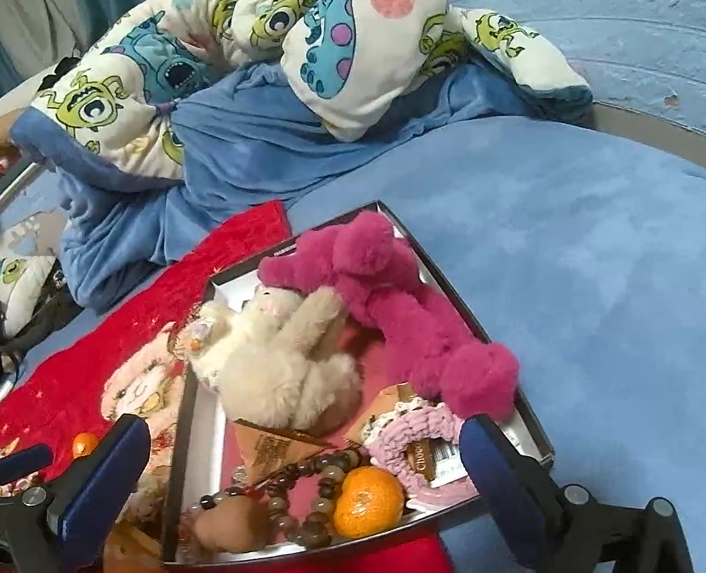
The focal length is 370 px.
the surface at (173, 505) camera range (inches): 7.0
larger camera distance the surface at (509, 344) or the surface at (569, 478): surface at (509, 344)
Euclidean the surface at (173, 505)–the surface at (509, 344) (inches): 9.5
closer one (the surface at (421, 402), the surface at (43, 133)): surface at (421, 402)
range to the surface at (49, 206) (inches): 37.2
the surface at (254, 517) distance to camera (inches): 6.5
